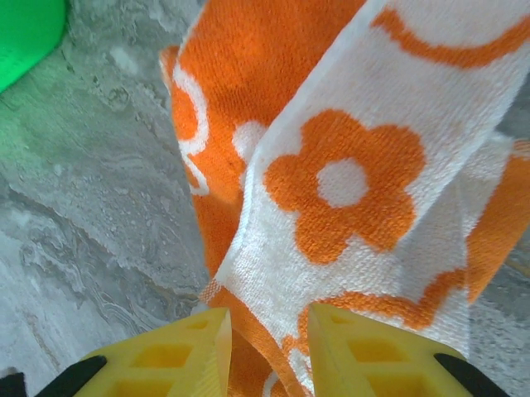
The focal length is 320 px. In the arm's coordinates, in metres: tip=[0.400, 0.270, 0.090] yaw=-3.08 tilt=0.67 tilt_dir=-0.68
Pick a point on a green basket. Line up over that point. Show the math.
Green basket: pixel (31, 24)
Going straight down, the gripper lands at: (343, 270)
Error right in the image ~ -0.208 m
Error up in the image ~ 0.160 m
Image right, in the arm's axes = (cos(yaw), sin(yaw)) = (cos(-3.08), sin(-3.08)) = (-0.998, -0.062)
Image up, in the arm's axes = (-sin(yaw), cos(yaw)) = (0.062, -0.998)
Move = error right * image right + error up * image up = -0.208 * (-0.998, -0.062) + 0.160 * (0.062, -0.998) = (0.218, -0.147) m
Goal = tip + move = (0.400, 0.270) + (0.218, -0.147) = (0.618, 0.123) m
Distance to move = sqrt(0.218**2 + (-0.147)**2) = 0.263 m
Lined up before the move (within 0.02 m)? 0.263 >= 0.02, so no
